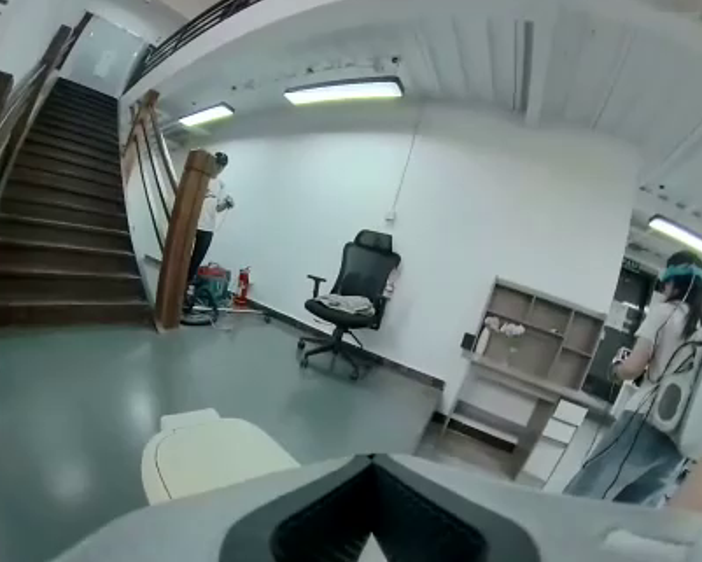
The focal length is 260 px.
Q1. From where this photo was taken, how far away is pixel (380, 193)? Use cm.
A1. 249.4

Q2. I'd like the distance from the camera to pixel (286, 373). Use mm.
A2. 1668

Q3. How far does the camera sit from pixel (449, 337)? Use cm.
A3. 204.0

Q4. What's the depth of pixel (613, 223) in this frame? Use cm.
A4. 153.2

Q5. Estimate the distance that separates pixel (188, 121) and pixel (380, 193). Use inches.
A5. 122.5

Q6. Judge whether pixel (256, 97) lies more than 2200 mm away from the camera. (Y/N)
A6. Y

